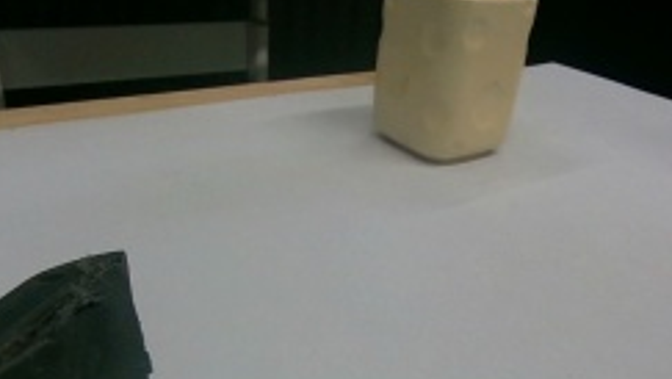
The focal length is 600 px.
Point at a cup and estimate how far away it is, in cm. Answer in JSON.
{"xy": [452, 56], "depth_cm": 37.3}
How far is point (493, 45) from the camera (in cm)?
38.3
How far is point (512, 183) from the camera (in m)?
0.40
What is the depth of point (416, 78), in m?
0.40
